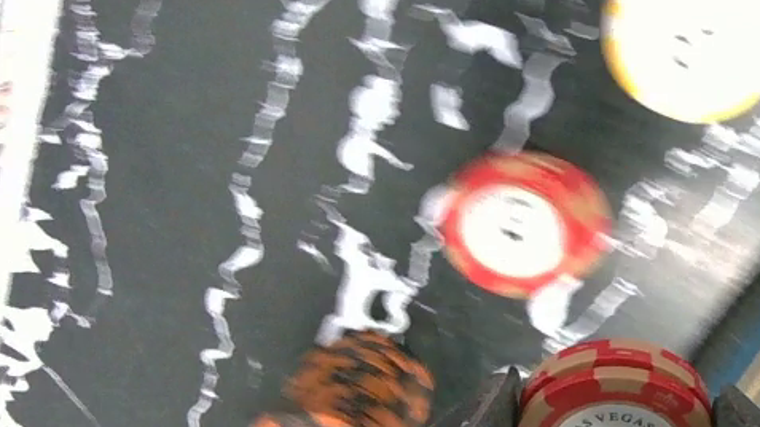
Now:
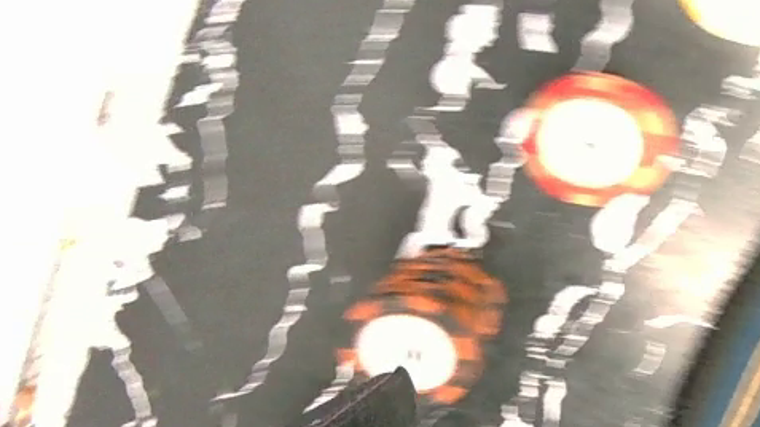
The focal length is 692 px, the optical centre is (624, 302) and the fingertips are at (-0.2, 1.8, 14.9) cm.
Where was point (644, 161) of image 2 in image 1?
[574, 249]
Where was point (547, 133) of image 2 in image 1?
[465, 216]
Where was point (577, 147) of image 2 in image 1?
[499, 236]
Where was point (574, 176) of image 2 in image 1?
[498, 264]
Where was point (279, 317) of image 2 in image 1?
[194, 402]
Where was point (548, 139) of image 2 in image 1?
[467, 224]
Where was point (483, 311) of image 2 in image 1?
[410, 397]
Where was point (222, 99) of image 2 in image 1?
[92, 183]
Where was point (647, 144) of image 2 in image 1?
[576, 232]
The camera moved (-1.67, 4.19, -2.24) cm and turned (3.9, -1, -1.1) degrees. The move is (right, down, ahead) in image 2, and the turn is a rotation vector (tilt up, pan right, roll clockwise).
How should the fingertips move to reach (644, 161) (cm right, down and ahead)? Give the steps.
In image 1: (574, 249)
Lens distortion: small
Corrected for the turn = (574, 249) rotated by (-3.9, 1, 1.1) degrees = (587, 295)
Shift in y = 295 − 161 = 134 px
Pixels from centre = 295 − 302 = -7 px
Depth = (focal length × move down − pixels from centre × move ahead) / shift = (692 × 4.19 − (-7) × (-2.24)) / 134 = (2899.48 − 15.68) / 134 = 2883.8 / 134 = 21.5 cm
Right of the camera = (x − centre x) × depth / focal length = (644 − 624) × 21.5 / 692 = 0.6 cm
Down from the camera = (y − centre y) × depth / focal length = (161 − 302) × 21.5 / 692 = -4.4 cm
From the fingertips = (right, down, depth) − fingertips = (0.6, -4.4, 21.5) − (-0.2, 1.8, 14.9) = (0.8, -6.2, 6.6) cm
Is that point where the fingertips would close? no
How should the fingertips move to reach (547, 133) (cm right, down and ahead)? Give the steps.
In image 1: (465, 216)
Lens distortion: small
Corrected for the turn = (465, 216) rotated by (-3.9, 1, 1.1) degrees = (480, 261)
Shift in y = 261 − 133 = 128 px
Pixels from centre = 261 − 302 = -41 px
Depth = (focal length × move down − pixels from centre × move ahead) / shift = (692 × 4.19 − (-41) × (-2.24)) / 128 = (2899.48 − 91.84) / 128 = 2807.64 / 128 = 21.9 cm
Right of the camera = (x − centre x) × depth / focal length = (547 − 624) × 21.9 / 692 = -2.4 cm
Down from the camera = (y − centre y) × depth / focal length = (133 − 302) × 21.9 / 692 = -5.3 cm
From the fingertips = (right, down, depth) − fingertips = (-2.4, -5.3, 21.9) − (-0.2, 1.8, 14.9) = (-2.2, -7.1, 7.0) cm
Is that point where the fingertips would close? no
